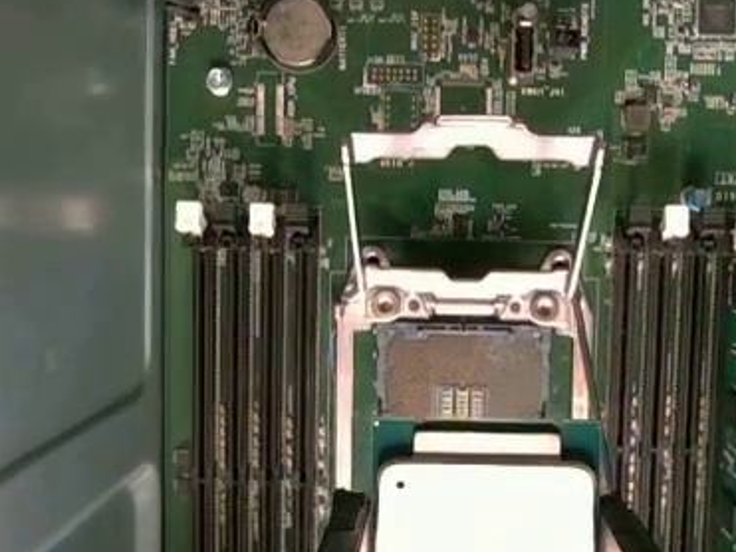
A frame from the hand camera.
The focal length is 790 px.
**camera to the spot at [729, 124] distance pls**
About 0.225 m

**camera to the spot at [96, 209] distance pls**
About 0.207 m

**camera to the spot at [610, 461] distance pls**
About 0.234 m

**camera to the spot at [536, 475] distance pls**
About 0.145 m

